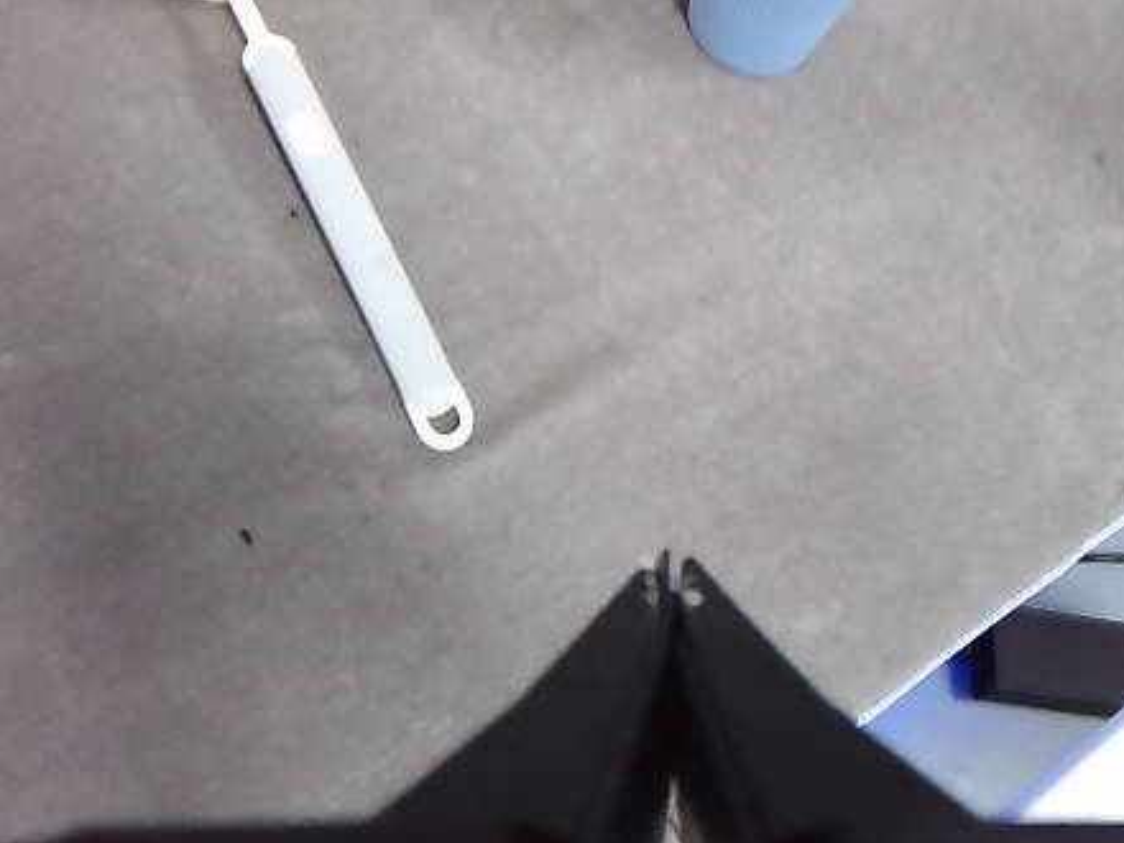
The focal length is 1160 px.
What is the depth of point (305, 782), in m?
0.33
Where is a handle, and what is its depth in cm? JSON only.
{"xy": [432, 394], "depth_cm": 38.3}
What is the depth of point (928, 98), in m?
0.52
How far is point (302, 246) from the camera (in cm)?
40.9
